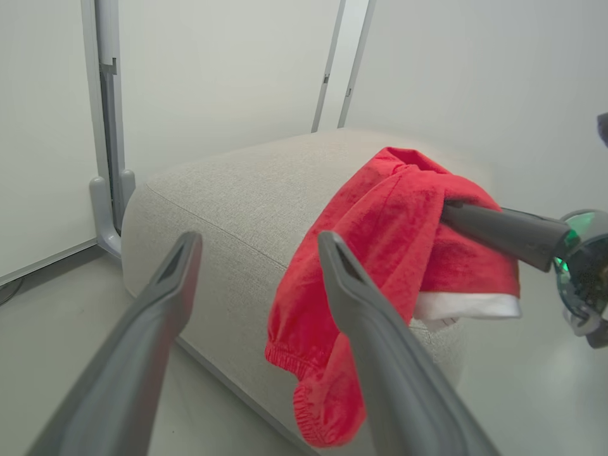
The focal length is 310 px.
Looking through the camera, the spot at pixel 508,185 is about 138.3 cm away.
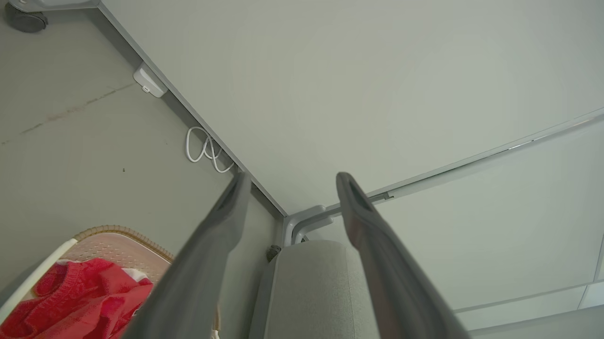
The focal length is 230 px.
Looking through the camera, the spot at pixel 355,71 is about 62.9 cm away.
